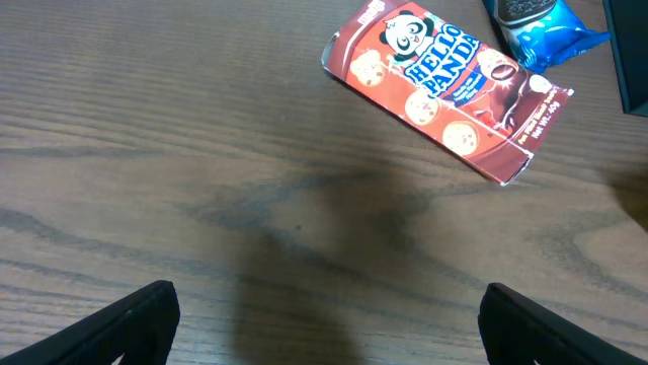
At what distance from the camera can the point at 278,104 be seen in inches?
9.19

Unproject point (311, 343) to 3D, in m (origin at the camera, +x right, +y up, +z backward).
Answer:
(-0.009, -0.087, -0.180)

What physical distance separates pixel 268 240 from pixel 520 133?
6.32 inches

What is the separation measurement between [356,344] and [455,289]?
0.066 meters

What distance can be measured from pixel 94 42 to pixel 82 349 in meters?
0.265

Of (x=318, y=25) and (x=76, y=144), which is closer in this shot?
(x=76, y=144)

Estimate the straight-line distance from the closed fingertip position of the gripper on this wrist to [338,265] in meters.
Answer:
0.101

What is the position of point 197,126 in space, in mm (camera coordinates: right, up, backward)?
(-88, 39, -225)

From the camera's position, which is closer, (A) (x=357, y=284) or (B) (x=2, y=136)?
(A) (x=357, y=284)

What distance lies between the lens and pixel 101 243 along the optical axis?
0.636ft

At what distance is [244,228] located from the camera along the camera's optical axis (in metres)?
0.201

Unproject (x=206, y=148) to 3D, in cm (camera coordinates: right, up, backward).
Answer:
(-8.1, 2.3, -21.9)

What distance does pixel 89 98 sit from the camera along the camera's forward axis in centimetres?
22.9

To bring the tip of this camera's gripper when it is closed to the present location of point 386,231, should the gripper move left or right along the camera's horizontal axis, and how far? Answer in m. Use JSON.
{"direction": "right", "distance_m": 0.038}

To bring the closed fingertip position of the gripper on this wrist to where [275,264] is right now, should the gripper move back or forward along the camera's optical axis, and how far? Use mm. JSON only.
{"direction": "forward", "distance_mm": 99}

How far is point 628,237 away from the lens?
20.8 cm

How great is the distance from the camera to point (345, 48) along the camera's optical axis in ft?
0.692

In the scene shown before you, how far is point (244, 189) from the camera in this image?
21.0 centimetres

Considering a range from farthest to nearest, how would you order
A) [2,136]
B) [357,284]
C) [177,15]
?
[177,15], [2,136], [357,284]

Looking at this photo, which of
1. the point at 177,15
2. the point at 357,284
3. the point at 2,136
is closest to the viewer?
the point at 357,284

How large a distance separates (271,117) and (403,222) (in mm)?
114

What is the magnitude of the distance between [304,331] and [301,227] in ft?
0.192

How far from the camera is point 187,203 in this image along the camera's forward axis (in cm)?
20.5

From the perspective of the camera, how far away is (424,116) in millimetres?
204

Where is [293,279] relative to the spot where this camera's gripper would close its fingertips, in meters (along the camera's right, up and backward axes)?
(-0.019, -0.022, -0.096)

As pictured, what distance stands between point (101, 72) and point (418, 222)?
24.8 cm
